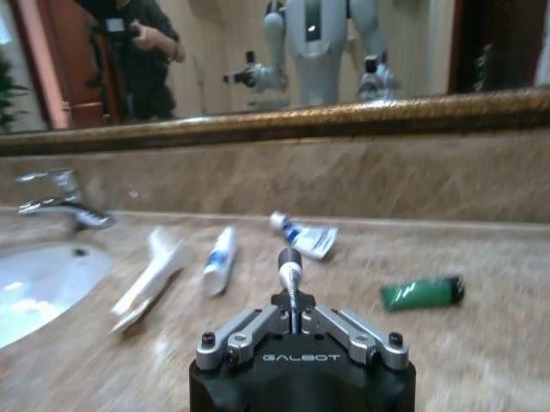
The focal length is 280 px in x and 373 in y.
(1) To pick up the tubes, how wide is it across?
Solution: 0.041 meters
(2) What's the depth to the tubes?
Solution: 0.441 meters
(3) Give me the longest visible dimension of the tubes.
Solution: 0.129 meters
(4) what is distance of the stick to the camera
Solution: 0.419 meters
